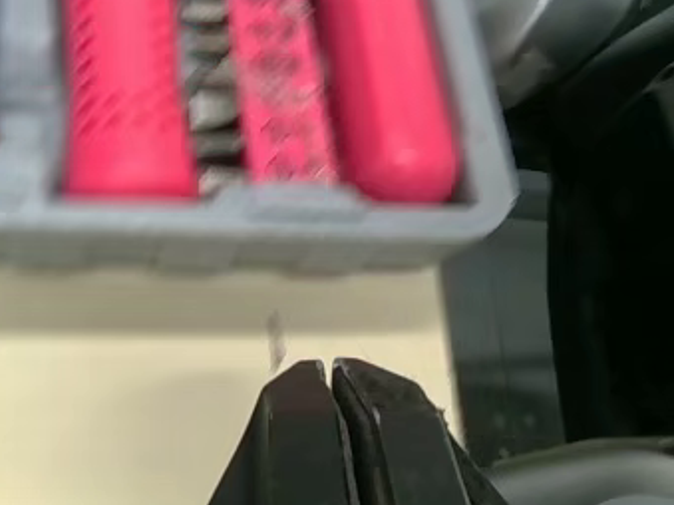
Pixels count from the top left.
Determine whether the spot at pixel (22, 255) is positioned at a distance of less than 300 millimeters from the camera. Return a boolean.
true

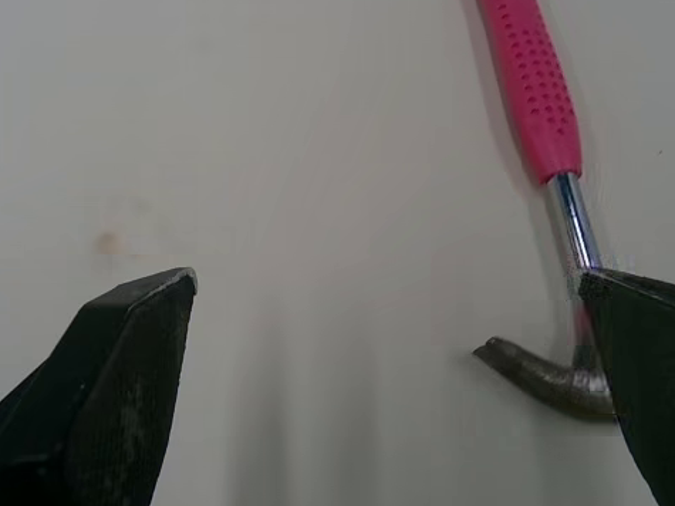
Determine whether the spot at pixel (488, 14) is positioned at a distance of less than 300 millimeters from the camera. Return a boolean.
true

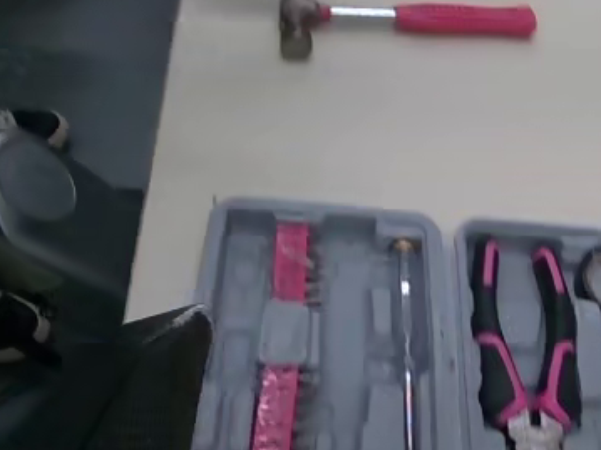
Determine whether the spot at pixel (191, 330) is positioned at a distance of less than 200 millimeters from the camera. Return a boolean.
true

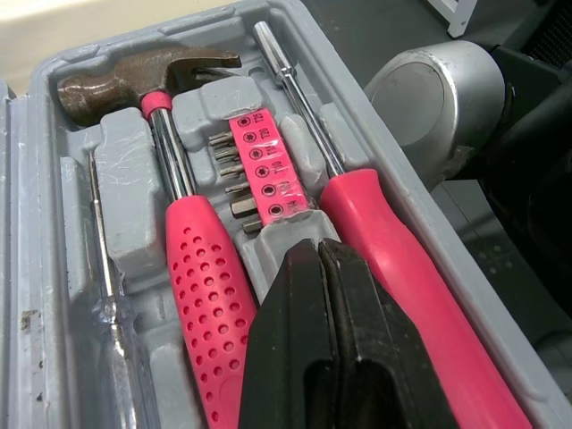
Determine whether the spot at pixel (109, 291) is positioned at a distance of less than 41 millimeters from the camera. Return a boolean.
false

